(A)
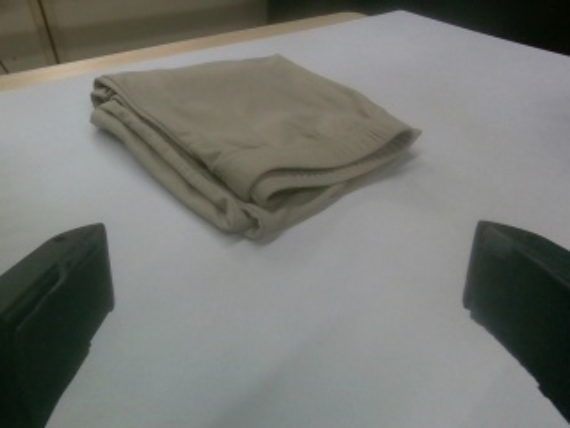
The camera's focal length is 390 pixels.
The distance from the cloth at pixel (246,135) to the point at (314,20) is 17.7in.
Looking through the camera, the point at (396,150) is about 10.5in away.
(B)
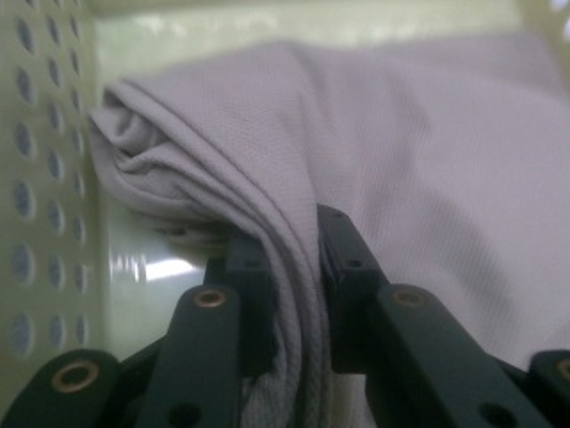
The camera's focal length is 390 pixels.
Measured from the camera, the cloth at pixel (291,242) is 3.3in away.
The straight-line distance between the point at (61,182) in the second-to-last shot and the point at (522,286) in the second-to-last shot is 9.9in.
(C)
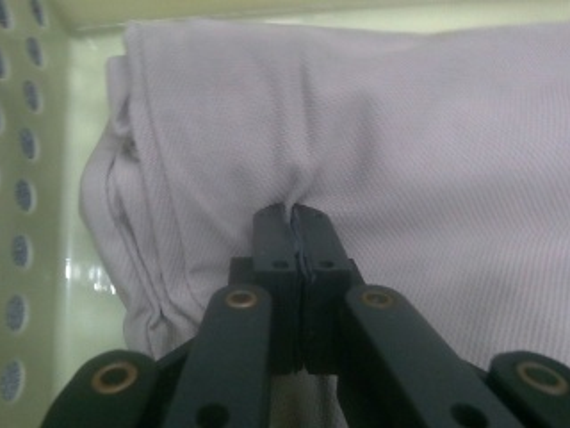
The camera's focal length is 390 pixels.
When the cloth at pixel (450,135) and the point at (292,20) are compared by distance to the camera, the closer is the cloth at pixel (450,135).
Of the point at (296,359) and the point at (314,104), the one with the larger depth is the point at (314,104).
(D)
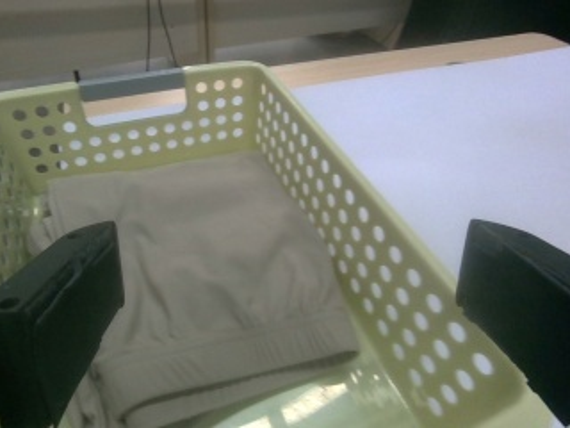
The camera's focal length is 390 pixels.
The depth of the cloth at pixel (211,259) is 9.4in.
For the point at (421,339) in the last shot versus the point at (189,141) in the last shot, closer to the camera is the point at (421,339) in the last shot.
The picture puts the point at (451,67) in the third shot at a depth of 4.9in.
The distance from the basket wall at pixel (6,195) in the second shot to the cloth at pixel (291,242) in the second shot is 2.5in.
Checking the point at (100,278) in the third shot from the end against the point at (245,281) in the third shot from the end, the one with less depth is the point at (245,281) in the third shot from the end.
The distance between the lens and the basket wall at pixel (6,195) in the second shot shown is 3.1in.
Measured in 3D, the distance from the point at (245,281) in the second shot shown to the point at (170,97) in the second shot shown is 1.9in.
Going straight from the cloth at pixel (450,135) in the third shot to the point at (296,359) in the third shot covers 2.9in.
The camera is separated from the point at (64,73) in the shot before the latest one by 4.9in.
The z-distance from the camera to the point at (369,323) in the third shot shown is 2.6in.
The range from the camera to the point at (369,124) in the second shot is 5.4in.
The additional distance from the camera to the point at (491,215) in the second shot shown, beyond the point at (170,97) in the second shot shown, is 1.1in.
